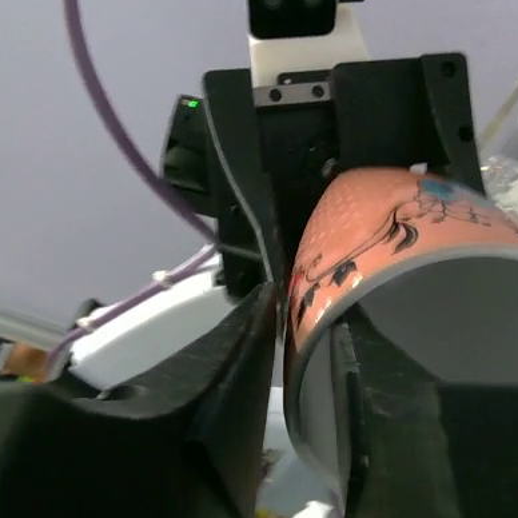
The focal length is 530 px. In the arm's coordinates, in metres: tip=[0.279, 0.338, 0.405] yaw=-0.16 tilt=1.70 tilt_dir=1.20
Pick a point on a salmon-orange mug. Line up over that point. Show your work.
Salmon-orange mug: pixel (453, 279)
Spot straight below the gripper: right of the image
Offset right in the image ≈ 0.016 m (measured parallel to the ground, though from here the point appears left of the landing spot)
Offset up in the image ≈ 0.020 m
Image right, in the arm's axes = (cos(yaw), sin(yaw)) = (cos(-0.16), sin(-0.16)) = (0.987, -0.159)
Image up, in the arm's axes = (-sin(yaw), cos(yaw)) = (0.159, 0.987)
Move = offset right * image right + offset up * image up = 0.016 * (0.987, -0.159) + 0.020 * (0.159, 0.987) = (0.019, 0.017) m
Goal = tip + move = (0.279, 0.338) + (0.019, 0.017) = (0.298, 0.355) m
Length of the move = sqrt(0.019^2 + 0.017^2) = 0.025 m
Lined up before the move (within 0.02 m)? 0.025 >= 0.02, so no
